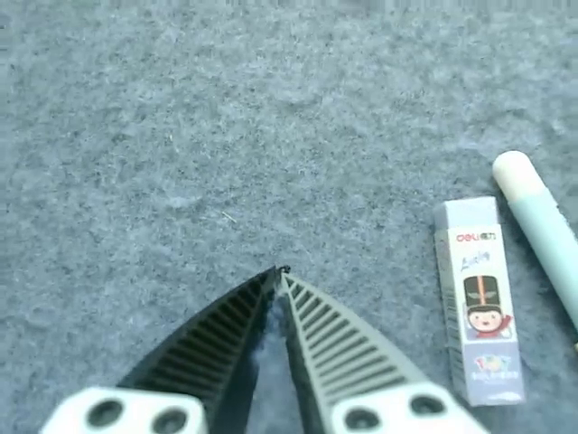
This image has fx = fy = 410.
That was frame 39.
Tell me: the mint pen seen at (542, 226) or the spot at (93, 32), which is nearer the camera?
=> the mint pen seen at (542, 226)
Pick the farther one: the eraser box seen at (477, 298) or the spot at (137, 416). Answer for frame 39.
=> the eraser box seen at (477, 298)
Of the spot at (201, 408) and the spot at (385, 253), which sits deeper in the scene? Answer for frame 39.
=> the spot at (385, 253)
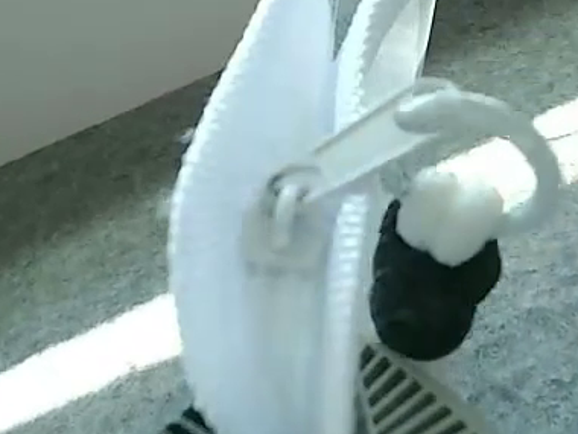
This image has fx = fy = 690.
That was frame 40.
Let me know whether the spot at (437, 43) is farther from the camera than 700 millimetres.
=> no
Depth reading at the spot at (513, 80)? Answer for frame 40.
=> 404 millimetres
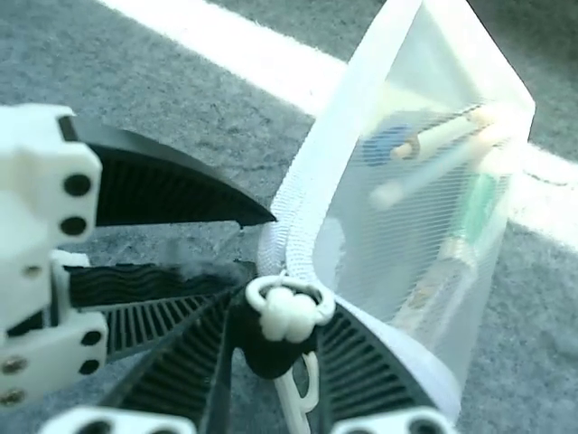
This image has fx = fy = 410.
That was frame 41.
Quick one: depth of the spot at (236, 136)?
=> 263 millimetres
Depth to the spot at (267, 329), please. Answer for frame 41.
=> 103 millimetres
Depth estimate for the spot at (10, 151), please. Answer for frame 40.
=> 499 millimetres
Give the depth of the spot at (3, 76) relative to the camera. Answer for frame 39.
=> 170 millimetres
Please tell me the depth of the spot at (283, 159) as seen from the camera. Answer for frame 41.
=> 256 millimetres
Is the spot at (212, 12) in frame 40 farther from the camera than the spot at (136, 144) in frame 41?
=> yes
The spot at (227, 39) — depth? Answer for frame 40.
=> 502 millimetres
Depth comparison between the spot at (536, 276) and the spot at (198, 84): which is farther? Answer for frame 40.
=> the spot at (198, 84)
